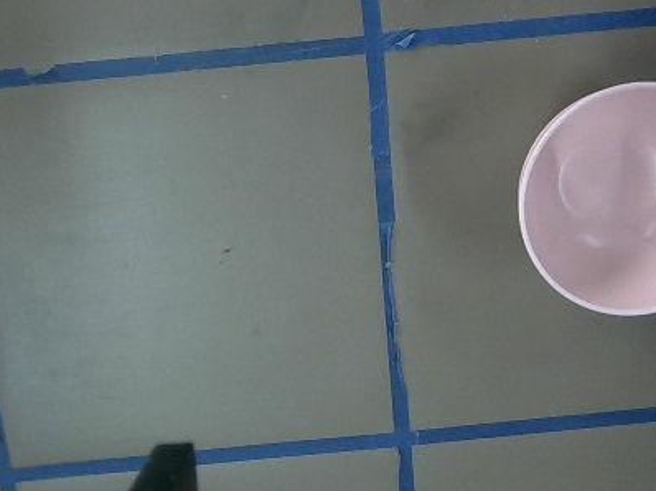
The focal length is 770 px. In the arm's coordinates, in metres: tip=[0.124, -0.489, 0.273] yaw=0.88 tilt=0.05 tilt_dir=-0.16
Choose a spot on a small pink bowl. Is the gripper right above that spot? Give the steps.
Small pink bowl: at (637, 187)
Spot straight below the gripper: (379, 212)
Error right in the image ≈ 0.142 m
Error up in the image ≈ 0.011 m
Image right, in the arm's axes = (cos(yaw), sin(yaw)) = (cos(0.88), sin(0.88)) = (0.637, 0.771)
Image up, in the arm's axes = (-sin(yaw), cos(yaw)) = (-0.771, 0.637)
Move = error right × image right + error up × image up = 0.142 × (0.637, 0.771) + 0.011 × (-0.771, 0.637) = (0.082, 0.116) m
New position = tip + move = (0.124, -0.489) + (0.082, 0.116) = (0.206, -0.373) m
Length of the move = √(0.082² + 0.116²) = 0.142 m
Lined up (within 0.02 m)? 0.142 ≥ 0.02, so no
